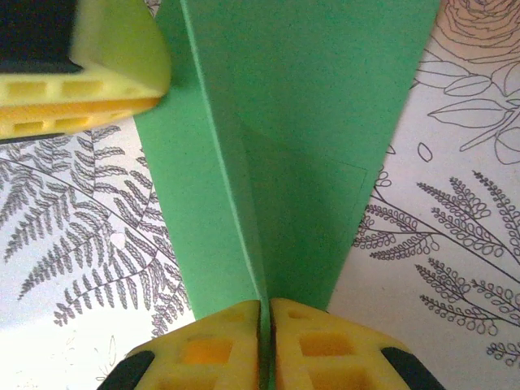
Prompt: What's the forward offset of the green sheet @ x=266, y=140 from the fingertips along the tool axis? (in centimeters) Digits only.
Response: 3

Prompt: pointing line of jaws within 2.7 centimeters of the green sheet @ x=266, y=140
Response: no

